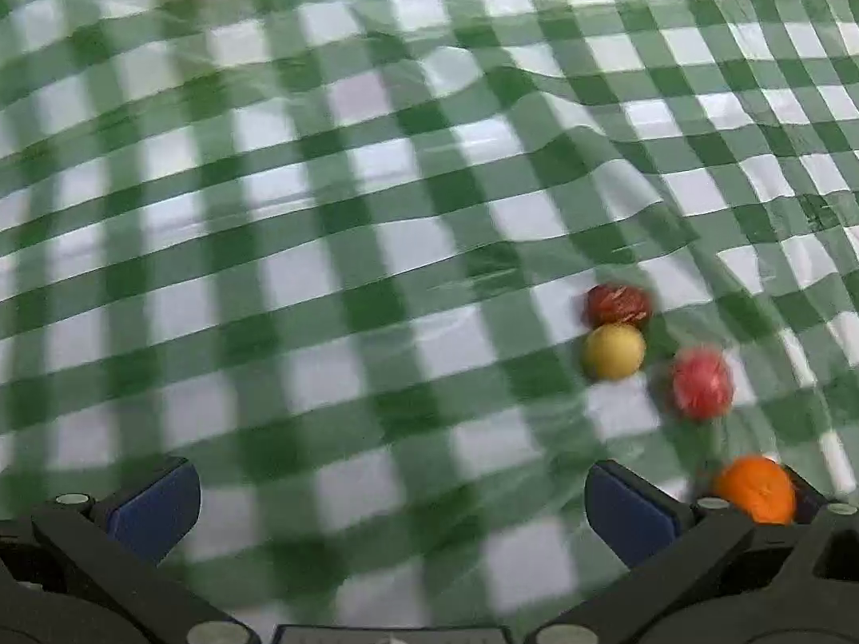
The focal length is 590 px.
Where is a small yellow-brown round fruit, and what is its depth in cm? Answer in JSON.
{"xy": [615, 347], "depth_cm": 24.9}
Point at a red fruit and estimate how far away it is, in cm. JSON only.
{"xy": [700, 372], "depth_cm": 23.4}
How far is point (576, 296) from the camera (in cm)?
27.9
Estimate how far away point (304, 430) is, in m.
0.253
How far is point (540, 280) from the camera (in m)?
0.285
